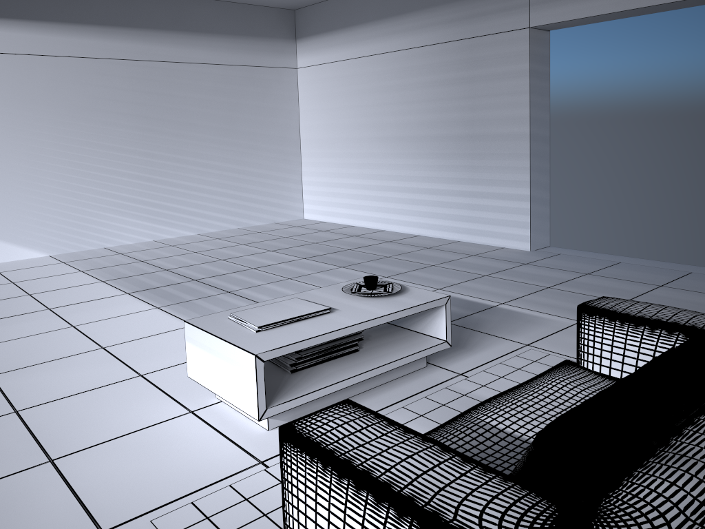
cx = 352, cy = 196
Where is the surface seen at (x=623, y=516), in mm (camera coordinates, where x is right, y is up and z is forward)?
(494, -583, 1107)

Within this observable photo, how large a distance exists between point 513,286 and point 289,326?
2.60 meters

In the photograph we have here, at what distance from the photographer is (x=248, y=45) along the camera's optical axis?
328 inches

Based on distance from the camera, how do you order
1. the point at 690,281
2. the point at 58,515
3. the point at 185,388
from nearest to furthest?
the point at 58,515 → the point at 185,388 → the point at 690,281

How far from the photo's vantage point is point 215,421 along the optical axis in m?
2.71

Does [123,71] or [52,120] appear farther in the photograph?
[123,71]

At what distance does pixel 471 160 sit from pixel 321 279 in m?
2.34

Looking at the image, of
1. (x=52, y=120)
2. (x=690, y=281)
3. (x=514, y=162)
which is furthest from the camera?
(x=52, y=120)

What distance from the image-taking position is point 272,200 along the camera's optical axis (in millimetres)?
8745

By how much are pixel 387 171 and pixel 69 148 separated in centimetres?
374

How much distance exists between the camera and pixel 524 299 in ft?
14.6

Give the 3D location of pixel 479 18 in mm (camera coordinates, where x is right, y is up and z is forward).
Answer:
(1333, 1868, 6369)

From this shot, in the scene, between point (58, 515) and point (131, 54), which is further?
point (131, 54)

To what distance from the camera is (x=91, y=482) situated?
226 centimetres

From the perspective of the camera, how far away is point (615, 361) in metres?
2.31

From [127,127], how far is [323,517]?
6.69 meters

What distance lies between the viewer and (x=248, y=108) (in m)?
8.39

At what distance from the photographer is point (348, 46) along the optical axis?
799 centimetres

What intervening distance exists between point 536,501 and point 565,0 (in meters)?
5.32

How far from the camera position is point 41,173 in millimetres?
6733

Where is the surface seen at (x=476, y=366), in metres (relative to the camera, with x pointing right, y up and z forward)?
(0.66, -0.90, 3.23)

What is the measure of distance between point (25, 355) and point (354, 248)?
362 centimetres
